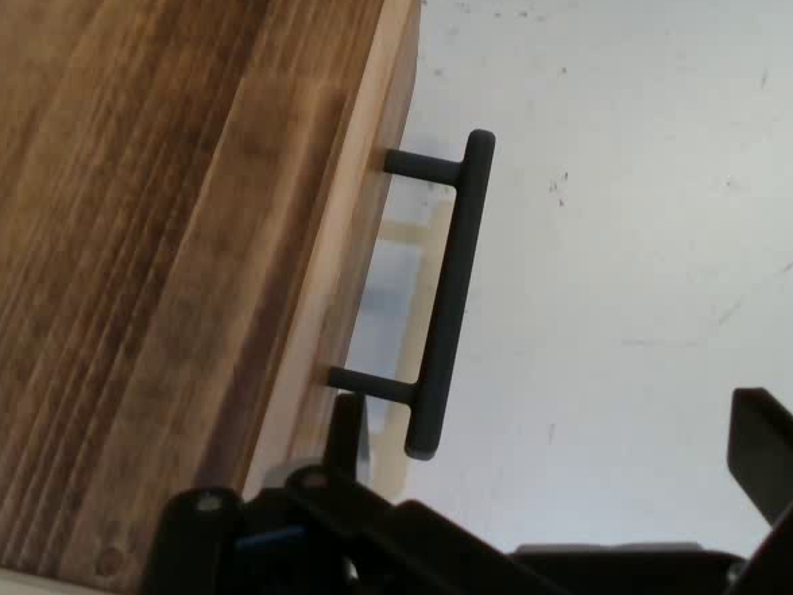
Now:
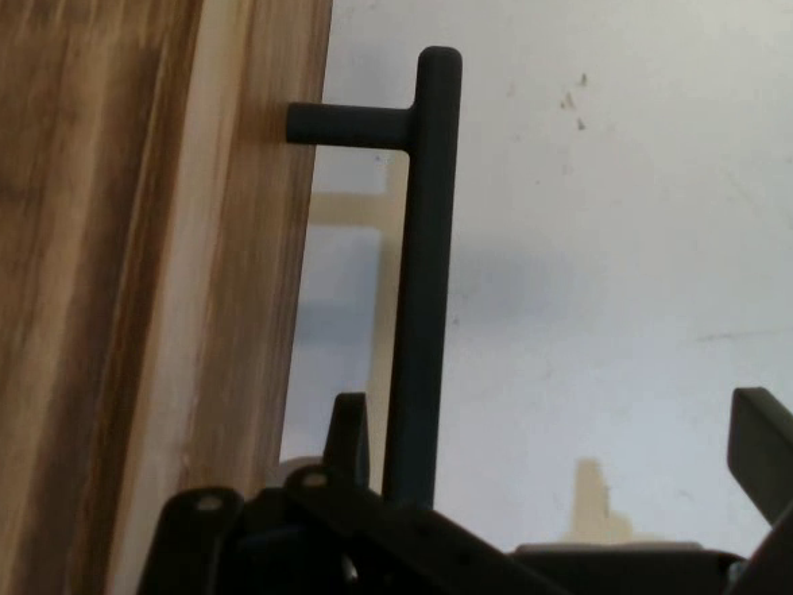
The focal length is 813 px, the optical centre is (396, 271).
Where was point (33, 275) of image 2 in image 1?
[270, 191]
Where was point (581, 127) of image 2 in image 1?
[562, 204]
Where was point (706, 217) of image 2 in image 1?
[635, 270]
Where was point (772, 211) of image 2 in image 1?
[678, 271]
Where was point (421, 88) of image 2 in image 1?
[469, 152]
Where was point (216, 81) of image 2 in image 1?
[370, 115]
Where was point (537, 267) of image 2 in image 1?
[523, 286]
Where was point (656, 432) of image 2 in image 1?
[589, 396]
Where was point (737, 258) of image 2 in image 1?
[653, 297]
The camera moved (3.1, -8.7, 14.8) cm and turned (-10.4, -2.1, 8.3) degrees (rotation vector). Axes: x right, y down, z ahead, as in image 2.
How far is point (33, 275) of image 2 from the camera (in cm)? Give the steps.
Match in image 1: (270, 191)
Lens distortion: small
With the camera's turn undone = (270, 191) rotated by (10.4, 2.1, -8.3) degrees = (275, 57)
Disparity in x = 275 − 33 = 242 px
Pixels from centre = 275 − 396 = -121 px
Depth = (focal length × move right − pixels from centre × move ahead) ÷ disparity = (813 × 3.1 − (-121) × 14.8) ÷ 242 = (2520.3 − (-1790.8)) ÷ 242 = 4311.1 ÷ 242 = 17.8 cm
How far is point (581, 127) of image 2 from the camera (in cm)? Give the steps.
Match in image 1: (562, 204)
Lens distortion: small
With the camera's turn undone = (562, 204) rotated by (10.4, 2.1, -8.3) degrees = (577, 24)
Disparity in y = 24 − 127 = -103 px
Pixels from centre = 24 − 271 = -247 px
Depth = (focal length × move down − pixels from centre × move ahead) ÷ disparity = (813 × (-8.7) − (-247) × 14.8) ÷ (-103) = (-7073.1 − (-3655.6)) ÷ (-103) = -3417.5 ÷ (-103) = 33.2 cm
